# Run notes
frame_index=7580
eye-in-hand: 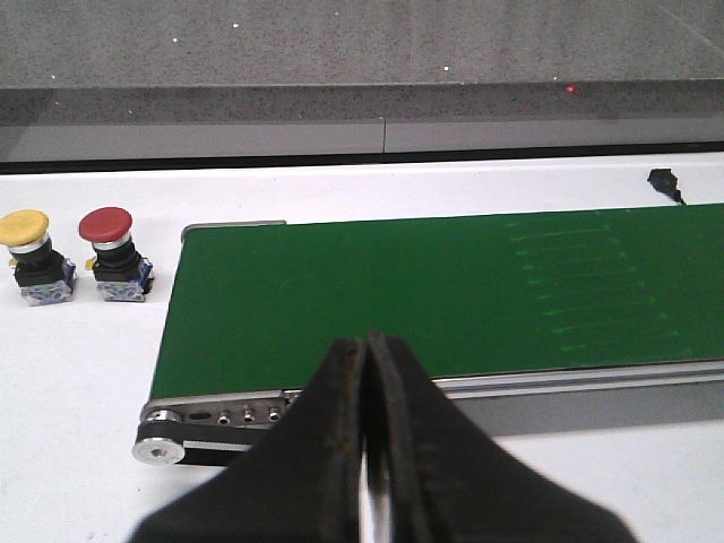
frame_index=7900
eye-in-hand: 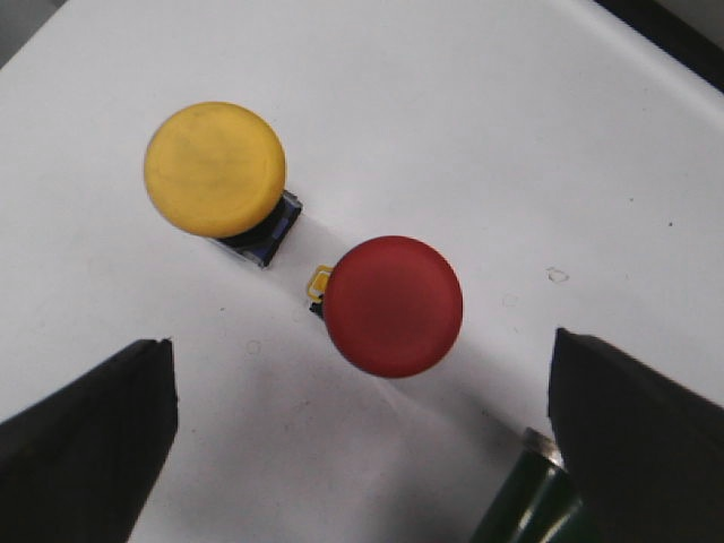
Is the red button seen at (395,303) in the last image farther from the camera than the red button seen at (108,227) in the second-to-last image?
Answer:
Nope.
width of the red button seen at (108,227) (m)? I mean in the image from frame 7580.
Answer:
About 0.039 meters.
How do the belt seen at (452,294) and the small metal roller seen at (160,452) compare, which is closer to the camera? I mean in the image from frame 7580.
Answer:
The small metal roller.
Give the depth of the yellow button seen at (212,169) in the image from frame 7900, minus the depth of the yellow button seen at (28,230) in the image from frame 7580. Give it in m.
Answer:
-0.265 meters.
